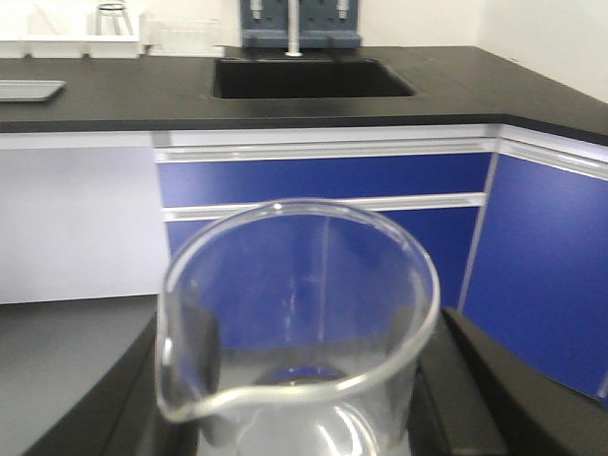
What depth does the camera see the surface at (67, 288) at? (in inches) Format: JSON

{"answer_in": 62.6}

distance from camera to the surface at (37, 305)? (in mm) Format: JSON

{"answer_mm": 1620}

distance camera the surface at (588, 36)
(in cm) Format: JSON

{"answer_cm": 120.2}

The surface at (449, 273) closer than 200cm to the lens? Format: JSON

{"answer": true}

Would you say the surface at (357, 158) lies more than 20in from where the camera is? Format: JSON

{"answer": true}

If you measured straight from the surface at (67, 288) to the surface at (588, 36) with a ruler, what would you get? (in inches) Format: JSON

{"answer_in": 65.3}

